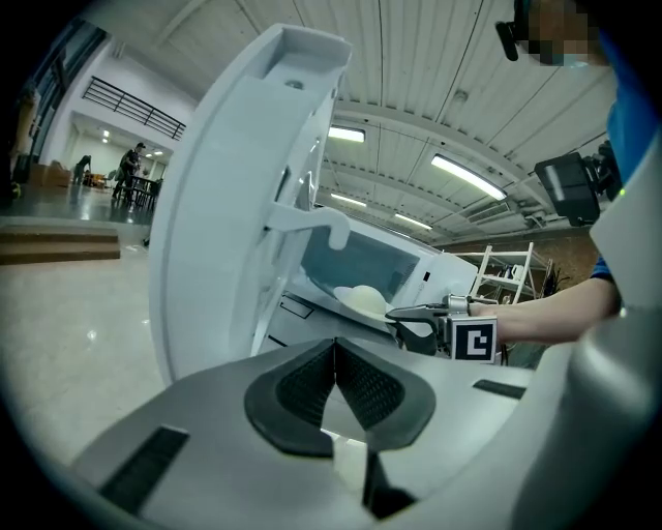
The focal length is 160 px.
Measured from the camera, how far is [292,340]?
0.853 feet

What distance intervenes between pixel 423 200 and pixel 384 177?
1120 millimetres

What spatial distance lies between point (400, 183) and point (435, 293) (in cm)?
372.4

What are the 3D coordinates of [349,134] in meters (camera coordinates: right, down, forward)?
(0.235, -1.816, 1.804)

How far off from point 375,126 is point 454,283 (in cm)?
264.1

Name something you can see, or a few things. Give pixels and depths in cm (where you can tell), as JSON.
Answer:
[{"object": "door", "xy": [239, 206]}, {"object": "dish", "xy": [362, 301], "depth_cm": 29.4}]

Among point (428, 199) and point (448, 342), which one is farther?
point (428, 199)

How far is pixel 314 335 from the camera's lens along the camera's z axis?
292mm

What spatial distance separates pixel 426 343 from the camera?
8.13 inches

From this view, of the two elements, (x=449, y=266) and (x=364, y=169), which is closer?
(x=449, y=266)

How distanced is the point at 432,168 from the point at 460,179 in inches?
21.84

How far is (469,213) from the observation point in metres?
2.828

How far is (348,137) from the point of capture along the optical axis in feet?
6.158

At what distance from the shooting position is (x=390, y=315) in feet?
0.844

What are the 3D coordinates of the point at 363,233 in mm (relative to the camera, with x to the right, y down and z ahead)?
(74, -73, 362)

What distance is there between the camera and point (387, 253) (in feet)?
1.309

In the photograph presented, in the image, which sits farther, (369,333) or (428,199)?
(428,199)

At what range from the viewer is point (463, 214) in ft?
9.635
